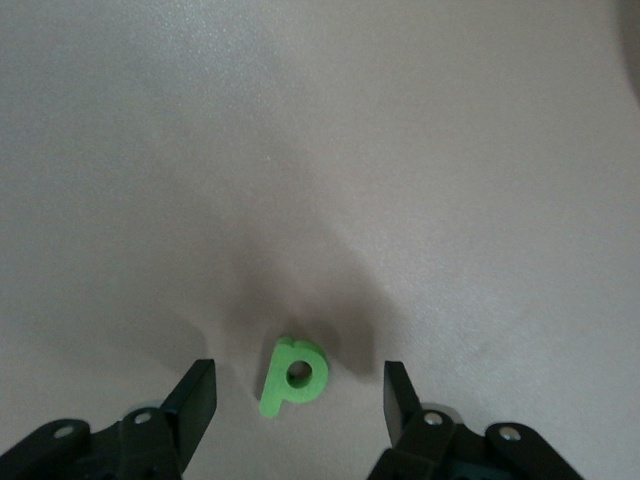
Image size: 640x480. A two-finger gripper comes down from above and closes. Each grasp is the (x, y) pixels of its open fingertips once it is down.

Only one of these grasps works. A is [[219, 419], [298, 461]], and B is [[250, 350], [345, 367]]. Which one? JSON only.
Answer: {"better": "B", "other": "misses"}

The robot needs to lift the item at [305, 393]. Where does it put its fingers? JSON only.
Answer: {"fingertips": [[239, 368], [349, 383]]}

